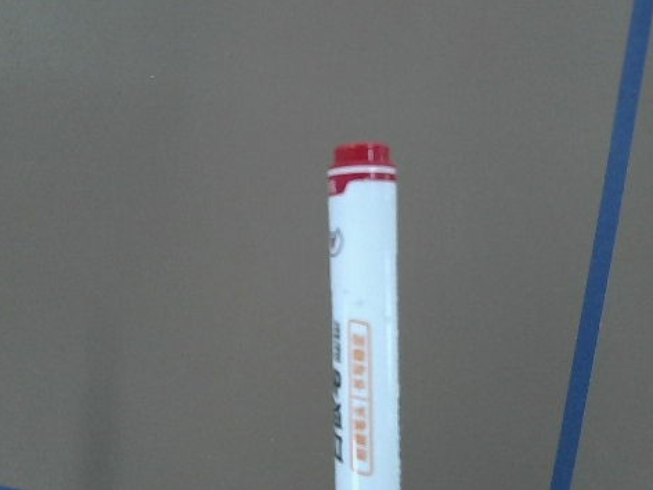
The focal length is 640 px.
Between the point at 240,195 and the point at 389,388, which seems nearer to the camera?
the point at 389,388

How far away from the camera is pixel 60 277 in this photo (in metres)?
0.351

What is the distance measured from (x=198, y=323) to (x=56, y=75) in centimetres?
15.5

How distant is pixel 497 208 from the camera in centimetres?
33.3

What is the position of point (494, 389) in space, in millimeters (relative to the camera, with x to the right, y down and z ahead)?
(88, 75, 332)

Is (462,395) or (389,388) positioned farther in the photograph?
(462,395)

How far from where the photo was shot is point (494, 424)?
33.2cm

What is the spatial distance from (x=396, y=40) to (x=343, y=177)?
0.231 metres

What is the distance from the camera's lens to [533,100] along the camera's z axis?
1.089 ft

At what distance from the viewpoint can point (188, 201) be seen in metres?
0.346

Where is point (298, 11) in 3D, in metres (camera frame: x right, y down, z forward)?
(-0.015, -0.122, 0.342)

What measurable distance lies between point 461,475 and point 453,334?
2.94 inches

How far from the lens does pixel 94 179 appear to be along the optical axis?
13.78 inches

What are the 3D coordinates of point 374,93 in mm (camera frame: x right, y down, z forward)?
(25, -79, 338)

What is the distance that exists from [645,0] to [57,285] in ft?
1.118

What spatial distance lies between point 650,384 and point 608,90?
5.94 inches

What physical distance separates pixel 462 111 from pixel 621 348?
5.75 inches

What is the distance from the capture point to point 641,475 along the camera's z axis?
32.5 centimetres

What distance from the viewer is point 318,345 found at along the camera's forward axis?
0.340m

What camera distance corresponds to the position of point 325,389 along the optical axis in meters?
0.339
